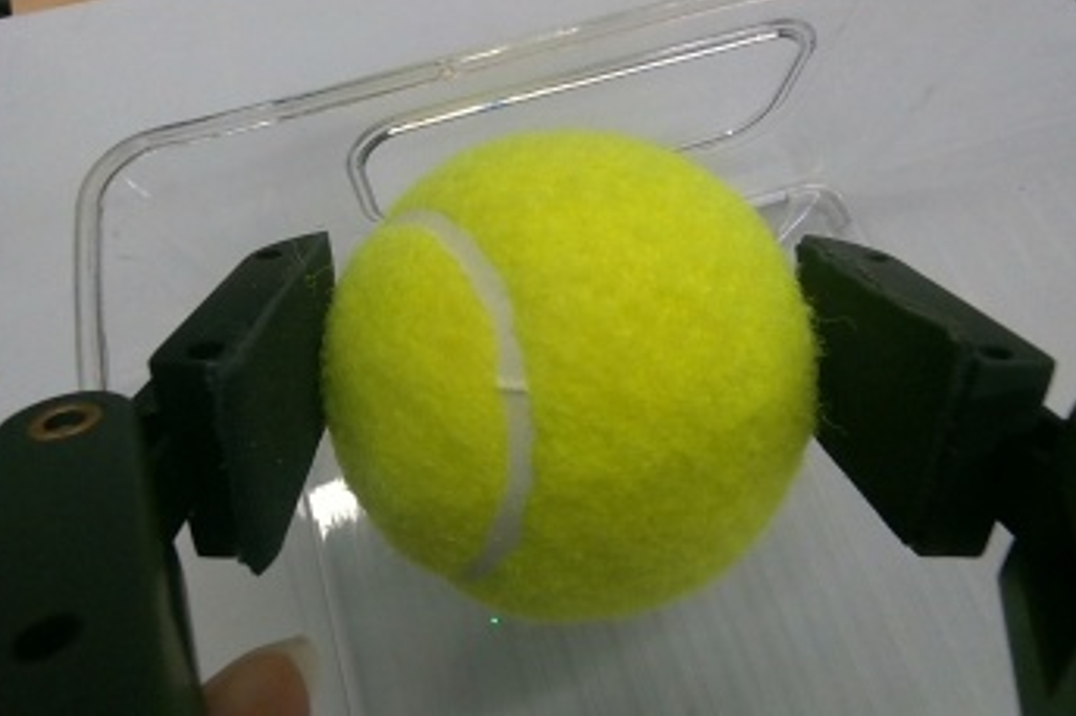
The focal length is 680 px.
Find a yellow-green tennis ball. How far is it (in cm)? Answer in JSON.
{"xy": [570, 339], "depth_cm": 8.0}
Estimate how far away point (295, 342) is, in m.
0.091
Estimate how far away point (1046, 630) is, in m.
0.067
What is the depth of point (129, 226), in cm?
10.5
